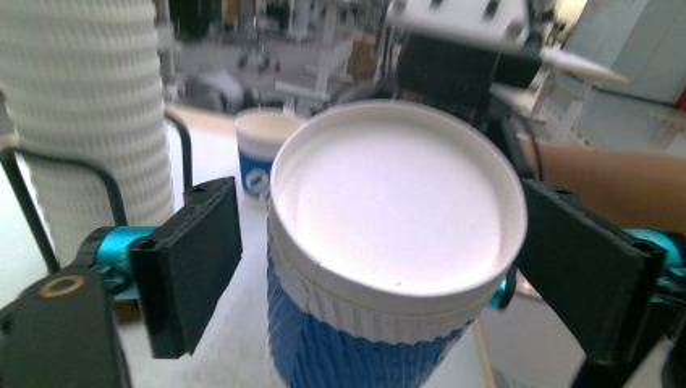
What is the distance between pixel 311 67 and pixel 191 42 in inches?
49.60

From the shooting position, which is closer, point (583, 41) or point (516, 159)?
point (516, 159)

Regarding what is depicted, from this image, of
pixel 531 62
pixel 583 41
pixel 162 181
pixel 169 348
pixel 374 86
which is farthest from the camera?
pixel 583 41

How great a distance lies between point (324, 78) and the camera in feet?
8.702

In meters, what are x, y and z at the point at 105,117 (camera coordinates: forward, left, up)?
(0.188, 0.128, 0.041)

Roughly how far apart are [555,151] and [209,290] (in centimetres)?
27.9

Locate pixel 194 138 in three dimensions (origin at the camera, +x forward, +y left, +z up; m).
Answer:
(0.514, 0.216, 0.079)

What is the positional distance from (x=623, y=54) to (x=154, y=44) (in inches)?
208.63

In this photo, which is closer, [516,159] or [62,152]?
[516,159]

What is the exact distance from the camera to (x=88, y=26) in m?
0.165

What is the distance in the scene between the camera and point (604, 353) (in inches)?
2.77

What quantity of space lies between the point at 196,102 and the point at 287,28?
291.0 centimetres

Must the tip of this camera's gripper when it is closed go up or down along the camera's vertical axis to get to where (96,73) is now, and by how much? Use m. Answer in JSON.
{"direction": "up", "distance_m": 0.067}

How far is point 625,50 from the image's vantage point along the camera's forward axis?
398.9cm

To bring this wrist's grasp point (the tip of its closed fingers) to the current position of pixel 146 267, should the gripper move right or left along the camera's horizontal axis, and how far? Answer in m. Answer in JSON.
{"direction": "left", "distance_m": 0.047}

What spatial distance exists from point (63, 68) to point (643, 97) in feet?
18.289

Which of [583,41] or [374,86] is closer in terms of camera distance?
[374,86]

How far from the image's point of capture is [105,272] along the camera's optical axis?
69 mm

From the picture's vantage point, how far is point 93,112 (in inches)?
7.22

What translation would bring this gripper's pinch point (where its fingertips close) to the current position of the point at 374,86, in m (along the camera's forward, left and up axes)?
(0.070, -0.006, 0.062)

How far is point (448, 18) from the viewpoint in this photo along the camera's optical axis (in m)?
0.134

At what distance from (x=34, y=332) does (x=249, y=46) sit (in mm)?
4067

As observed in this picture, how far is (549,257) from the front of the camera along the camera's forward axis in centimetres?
8.4

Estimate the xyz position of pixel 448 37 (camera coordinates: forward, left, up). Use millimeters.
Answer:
(138, -42, 61)

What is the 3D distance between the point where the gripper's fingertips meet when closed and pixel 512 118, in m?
0.101

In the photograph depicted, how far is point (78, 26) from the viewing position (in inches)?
6.44

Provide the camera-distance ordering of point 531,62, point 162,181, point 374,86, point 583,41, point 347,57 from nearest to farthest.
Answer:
point 531,62 → point 374,86 → point 162,181 → point 347,57 → point 583,41
